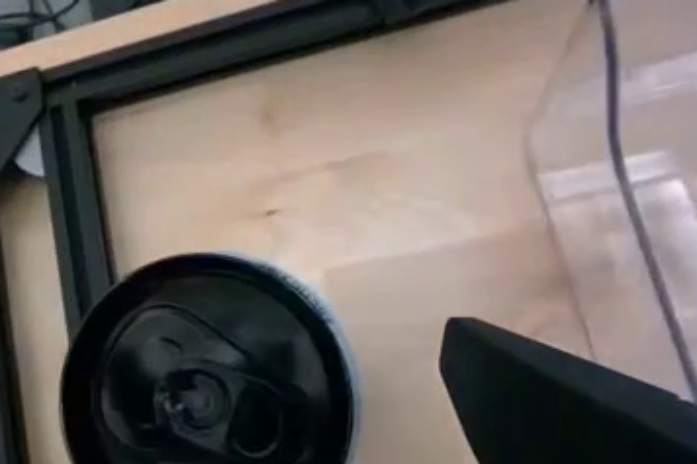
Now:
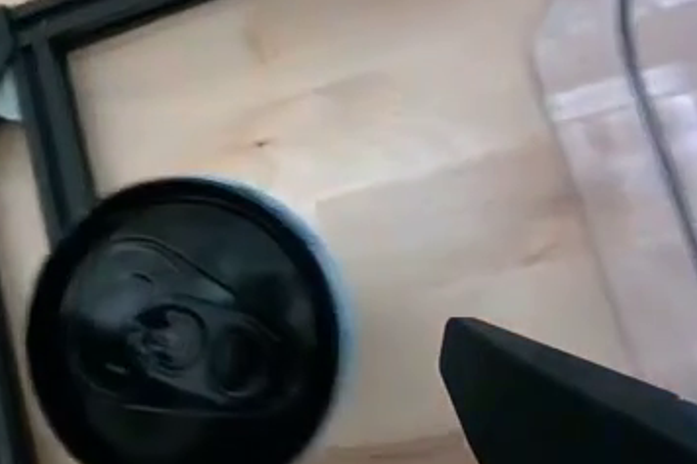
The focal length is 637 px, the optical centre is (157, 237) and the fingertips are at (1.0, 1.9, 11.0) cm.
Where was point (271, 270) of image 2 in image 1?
[288, 340]
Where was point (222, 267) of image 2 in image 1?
[242, 334]
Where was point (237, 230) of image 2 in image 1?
[259, 302]
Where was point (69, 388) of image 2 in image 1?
[96, 442]
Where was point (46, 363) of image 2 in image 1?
[76, 418]
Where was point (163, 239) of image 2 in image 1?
[189, 307]
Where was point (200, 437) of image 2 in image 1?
out of view
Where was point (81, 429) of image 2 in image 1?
out of view
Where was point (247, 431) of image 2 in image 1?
out of view
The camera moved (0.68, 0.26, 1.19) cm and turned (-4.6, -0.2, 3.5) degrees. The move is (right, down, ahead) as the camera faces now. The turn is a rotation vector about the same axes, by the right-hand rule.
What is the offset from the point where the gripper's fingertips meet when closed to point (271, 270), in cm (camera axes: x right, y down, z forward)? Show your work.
In image 1: (288, 340)
Lens distortion: small
Without the rotation = (288, 340) rotated by (4.6, 0.2, -3.5) degrees = (294, 280)
Disparity in x = 294 - 271 = 23 px
Pixels from centre = 294 - 157 = 137 px
Depth = (focal length * move right - pixels from centre * move ahead) / disparity = (637 * 0.68 - 137 * 1.19) / 23 = (433.16 - 163.03) / 23 = 270.13 / 23 = 11.7 cm
Right of the camera = (x - centre x) * depth / focal length = (271 - 157) * 11.7 / 637 = 2.1 cm
Down from the camera = (y - centre y) * depth / focal length = (270 - 237) * 11.7 / 637 = 0.6 cm
From the fingertips = (right, down, depth) - fingertips = (2.1, 0.6, 11.7) - (1.0, 1.9, 11.0) = (1.1, -1.3, 0.7) cm
Would the fingertips close on that exact spot? maybe
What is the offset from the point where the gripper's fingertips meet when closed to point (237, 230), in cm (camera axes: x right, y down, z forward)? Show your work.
In image 1: (259, 302)
Lens distortion: small
Without the rotation = (259, 302) rotated by (4.6, 0.2, -3.5) degrees = (263, 244)
Disparity in x = 263 - 237 = 26 px
Pixels from centre = 263 - 157 = 106 px
Depth = (focal length * move right - pixels from centre * move ahead) / disparity = (637 * 0.68 - 106 * 1.19) / 26 = (433.16 - 126.14) / 26 = 307.02 / 26 = 11.8 cm
Right of the camera = (x - centre x) * depth / focal length = (237 - 157) * 11.8 / 637 = 1.5 cm
Down from the camera = (y - centre y) * depth / focal length = (230 - 237) * 11.8 / 637 = -0.1 cm
From the fingertips = (right, down, depth) - fingertips = (1.5, -0.1, 11.8) - (1.0, 1.9, 11.0) = (0.5, -2.0, 0.8) cm
Would the fingertips close on that exact spot? maybe
